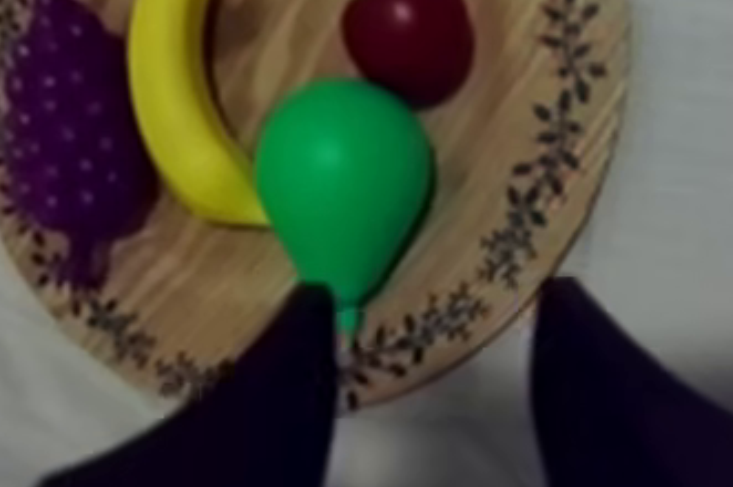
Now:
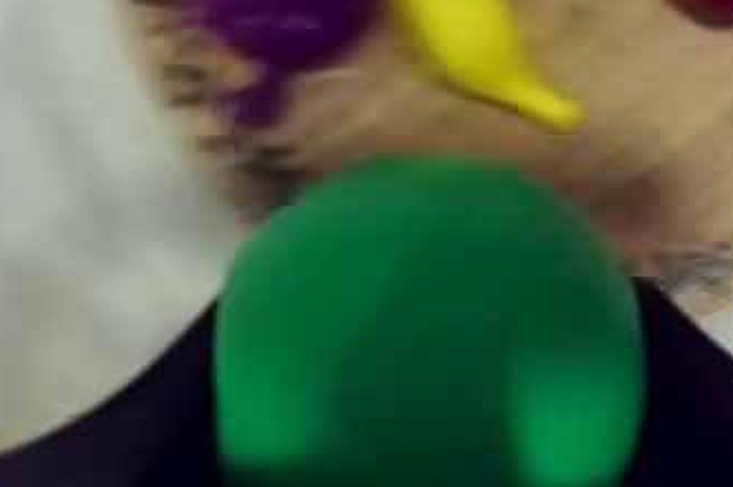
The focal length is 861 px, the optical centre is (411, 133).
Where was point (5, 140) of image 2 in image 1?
out of view
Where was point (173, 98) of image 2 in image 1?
[38, 282]
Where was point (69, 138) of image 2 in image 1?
out of view
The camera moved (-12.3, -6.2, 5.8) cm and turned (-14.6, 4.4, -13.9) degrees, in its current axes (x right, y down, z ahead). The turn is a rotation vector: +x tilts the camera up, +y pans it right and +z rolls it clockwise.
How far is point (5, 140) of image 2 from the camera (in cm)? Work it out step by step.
Same point in image 1: out of view, so can't triangulate
Estimated depth ≈ 34.8 cm
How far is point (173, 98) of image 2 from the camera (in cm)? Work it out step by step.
Same point in image 1: (38, 282)
Lens distortion: too large to triangulate
Estimated depth ≈ 32.1 cm
